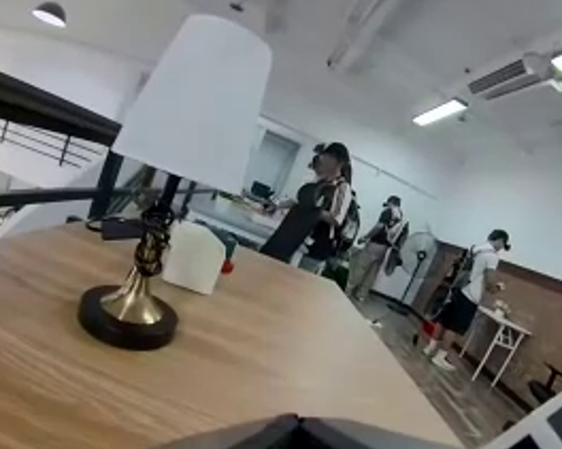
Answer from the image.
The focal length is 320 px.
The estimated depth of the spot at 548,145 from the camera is 360 centimeters.
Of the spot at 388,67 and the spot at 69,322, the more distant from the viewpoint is the spot at 388,67.
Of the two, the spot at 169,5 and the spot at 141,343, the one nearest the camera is the spot at 141,343.
